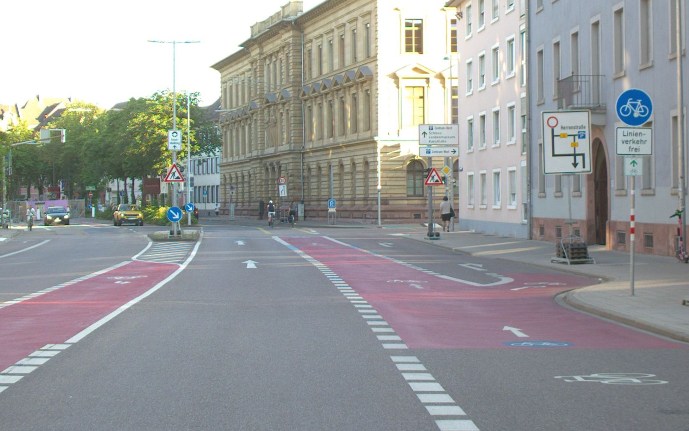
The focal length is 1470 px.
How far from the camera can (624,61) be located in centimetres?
4375

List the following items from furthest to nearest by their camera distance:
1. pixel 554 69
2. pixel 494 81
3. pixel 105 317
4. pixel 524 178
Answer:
1. pixel 494 81
2. pixel 524 178
3. pixel 554 69
4. pixel 105 317

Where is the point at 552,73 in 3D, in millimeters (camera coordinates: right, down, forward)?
(7751, -5234, 54764)

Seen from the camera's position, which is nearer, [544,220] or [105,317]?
[105,317]

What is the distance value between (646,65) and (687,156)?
15.1 feet

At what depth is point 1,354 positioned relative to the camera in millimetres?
14549

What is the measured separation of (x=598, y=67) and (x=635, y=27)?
3880 mm

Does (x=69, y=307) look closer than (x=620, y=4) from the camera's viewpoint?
Yes

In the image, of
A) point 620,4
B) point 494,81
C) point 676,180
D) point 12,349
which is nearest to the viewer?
point 12,349

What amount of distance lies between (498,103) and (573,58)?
548 inches

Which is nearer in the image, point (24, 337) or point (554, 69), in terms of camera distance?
point (24, 337)

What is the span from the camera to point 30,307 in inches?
854

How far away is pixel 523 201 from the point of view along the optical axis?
199ft

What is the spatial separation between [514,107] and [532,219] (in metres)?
5.79

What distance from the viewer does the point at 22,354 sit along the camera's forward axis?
14.5 metres

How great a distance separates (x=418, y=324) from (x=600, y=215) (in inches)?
1166

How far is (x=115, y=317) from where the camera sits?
1892 centimetres

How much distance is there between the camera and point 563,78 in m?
52.7

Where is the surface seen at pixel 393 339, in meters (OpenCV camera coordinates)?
(0.55, 1.36, 16.31)

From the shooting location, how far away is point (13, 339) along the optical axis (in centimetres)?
1628

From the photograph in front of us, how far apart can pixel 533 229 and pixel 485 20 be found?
13.9m

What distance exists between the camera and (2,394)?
1145 centimetres

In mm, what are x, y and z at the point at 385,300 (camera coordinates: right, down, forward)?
(634, 1315, 22934)
